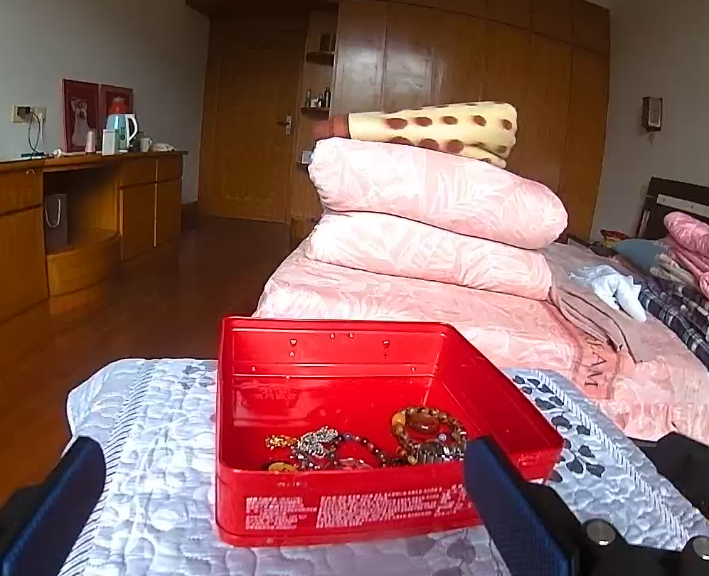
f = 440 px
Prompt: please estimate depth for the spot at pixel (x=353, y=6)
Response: Around 306.4 cm.

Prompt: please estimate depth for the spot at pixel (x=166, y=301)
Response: Around 194.8 cm.

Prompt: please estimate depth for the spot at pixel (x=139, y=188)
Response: Around 224.6 cm.

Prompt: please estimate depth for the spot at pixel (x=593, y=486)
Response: Around 33.7 cm.

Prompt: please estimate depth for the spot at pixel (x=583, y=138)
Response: Around 322.6 cm.

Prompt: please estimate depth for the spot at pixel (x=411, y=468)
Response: Around 24.4 cm.

